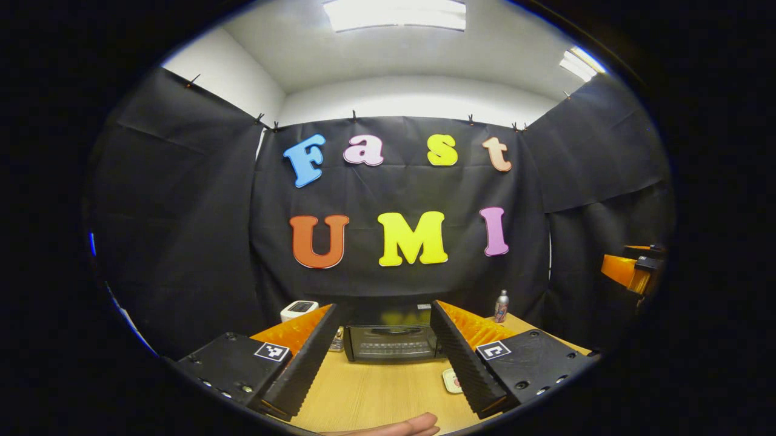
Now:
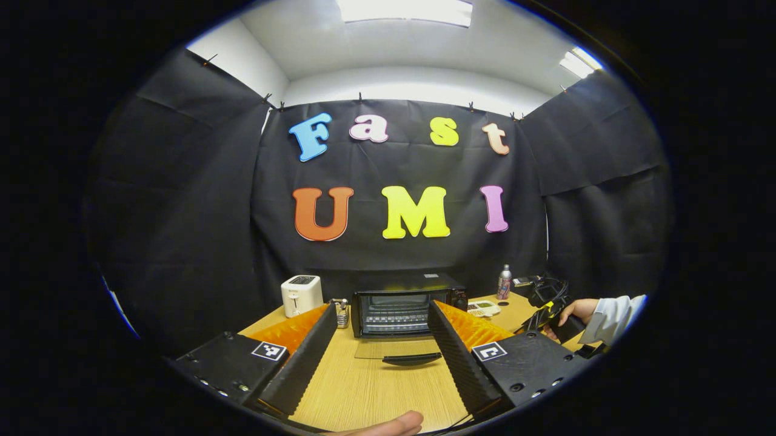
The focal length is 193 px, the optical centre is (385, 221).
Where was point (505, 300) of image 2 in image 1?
[501, 323]
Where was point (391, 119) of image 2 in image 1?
[386, 139]
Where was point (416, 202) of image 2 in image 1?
[413, 228]
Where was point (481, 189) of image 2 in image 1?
[481, 211]
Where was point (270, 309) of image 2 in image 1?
[271, 325]
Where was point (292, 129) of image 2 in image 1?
[286, 153]
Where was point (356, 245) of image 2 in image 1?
[354, 272]
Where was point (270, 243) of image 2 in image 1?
[271, 269]
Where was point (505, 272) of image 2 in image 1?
[503, 298]
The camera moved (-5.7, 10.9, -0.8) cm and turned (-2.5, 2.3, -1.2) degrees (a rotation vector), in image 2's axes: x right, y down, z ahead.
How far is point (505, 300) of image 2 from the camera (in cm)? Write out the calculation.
In image 1: (501, 323)
Lens distortion: too large to triangulate
Depth ≈ 65.4 cm
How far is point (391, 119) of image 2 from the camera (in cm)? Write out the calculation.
In image 1: (386, 139)
Lens distortion: too large to triangulate
Depth ≈ 102.4 cm
